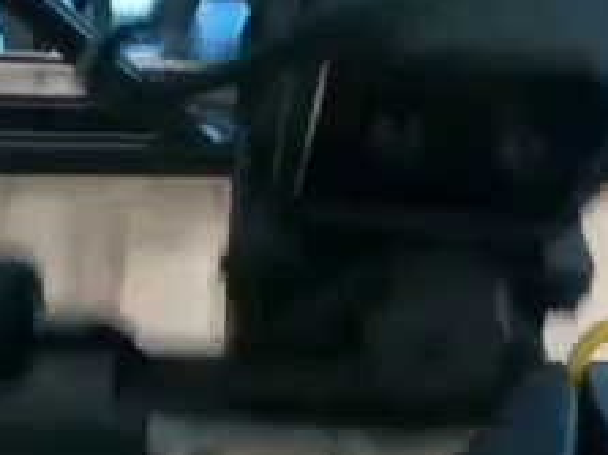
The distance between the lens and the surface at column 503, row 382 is 148 mm.
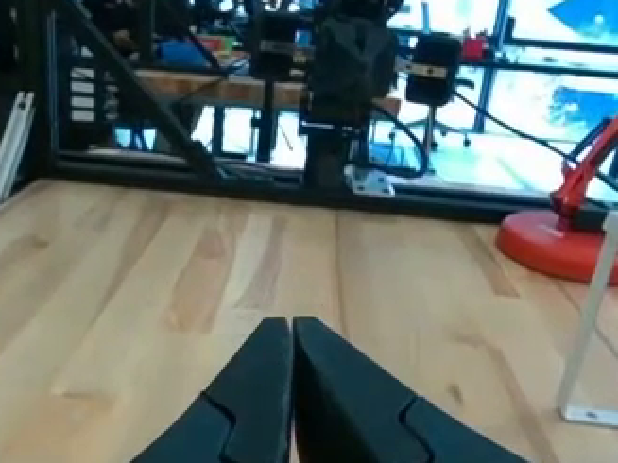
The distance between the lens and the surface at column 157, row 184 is 749 mm.
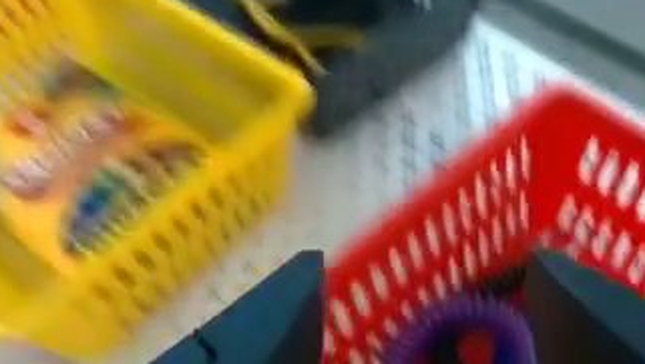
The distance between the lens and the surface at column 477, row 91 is 273 mm.
